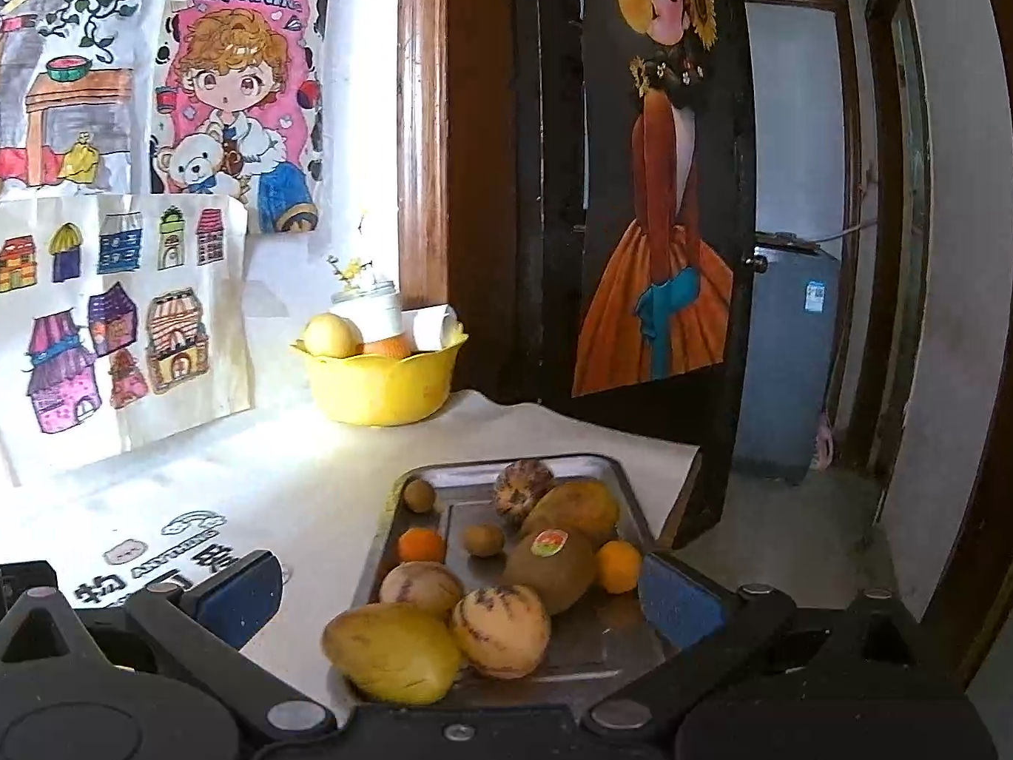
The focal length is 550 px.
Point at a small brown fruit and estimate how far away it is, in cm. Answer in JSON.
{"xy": [480, 539], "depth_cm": 41.6}
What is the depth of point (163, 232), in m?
0.497
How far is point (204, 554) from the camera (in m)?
0.394
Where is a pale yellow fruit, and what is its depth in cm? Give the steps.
Location: (328, 335)
Opposite edges: (302, 332), (360, 338)
Apparent size = √((360 - 302)² + (338 - 332)²) = 58 px
Physical size ≈ 6.8 cm
Depth = focal length × physical size / apparent size = 550 × 6.8 / 58 = 64.5 cm
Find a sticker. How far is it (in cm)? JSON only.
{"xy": [550, 542], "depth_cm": 34.1}
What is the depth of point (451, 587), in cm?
33.5
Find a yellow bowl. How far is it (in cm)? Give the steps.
Location: (369, 388)
Opposite edges: (311, 386), (451, 375)
Apparent size = √((451 - 311)² + (386 - 375)²) = 140 px
Physical size ≈ 17.6 cm
Depth = focal length × physical size / apparent size = 550 × 17.6 / 140 = 69.1 cm
